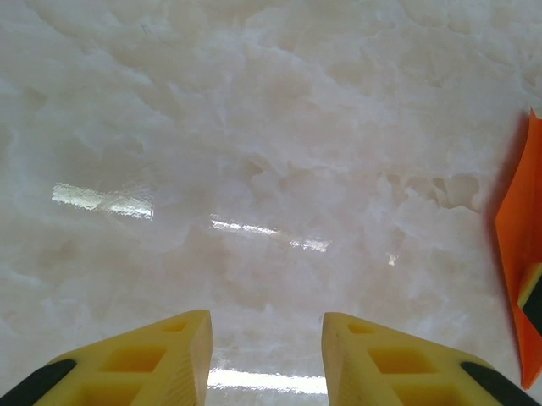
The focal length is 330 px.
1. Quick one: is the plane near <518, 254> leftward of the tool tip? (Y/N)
N.
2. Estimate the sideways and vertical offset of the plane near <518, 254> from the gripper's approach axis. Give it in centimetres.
Right by 18.5 centimetres, then down by 6.7 centimetres.
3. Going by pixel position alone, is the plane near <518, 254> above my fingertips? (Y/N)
Y.
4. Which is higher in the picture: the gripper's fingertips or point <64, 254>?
Point <64, 254>.
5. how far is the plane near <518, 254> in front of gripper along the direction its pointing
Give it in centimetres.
About 13.5 centimetres.
